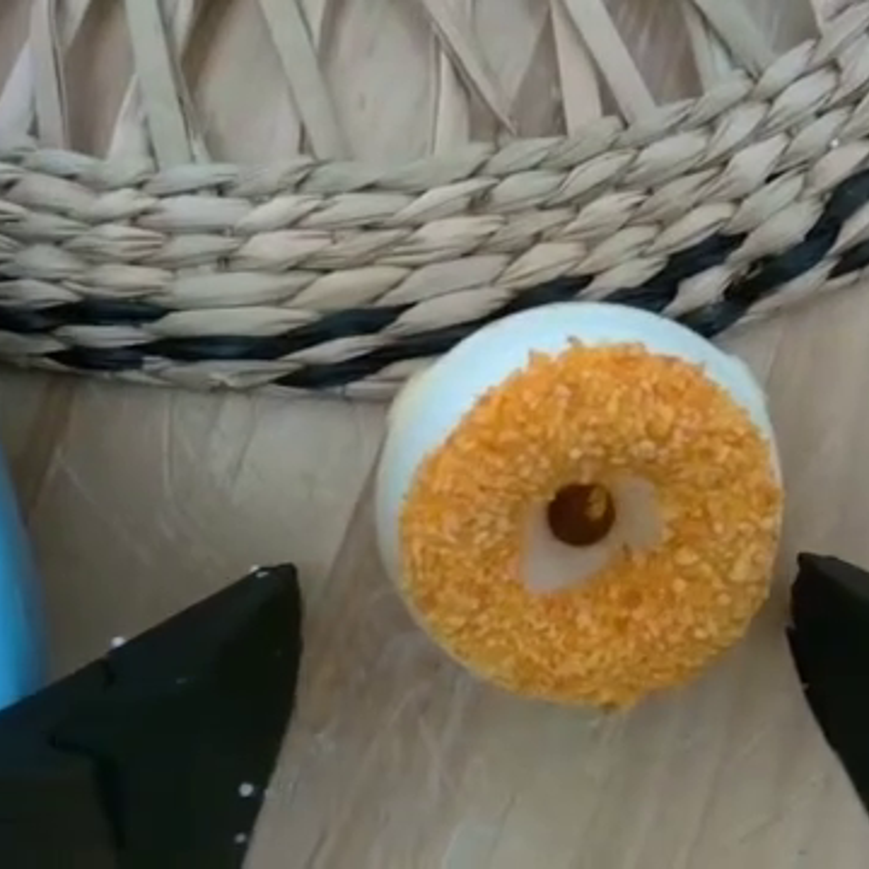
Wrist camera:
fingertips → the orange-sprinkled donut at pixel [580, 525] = 1.8 cm
